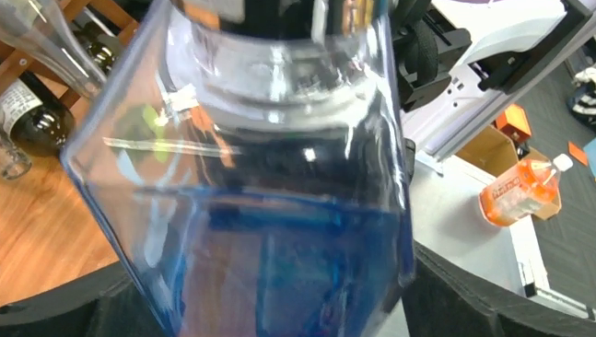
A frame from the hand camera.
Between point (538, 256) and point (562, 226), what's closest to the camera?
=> point (538, 256)
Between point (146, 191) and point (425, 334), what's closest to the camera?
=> point (146, 191)
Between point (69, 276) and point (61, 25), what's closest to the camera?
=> point (61, 25)
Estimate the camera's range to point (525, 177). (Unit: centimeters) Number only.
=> 84.4
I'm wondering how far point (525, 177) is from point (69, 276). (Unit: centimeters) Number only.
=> 85.5
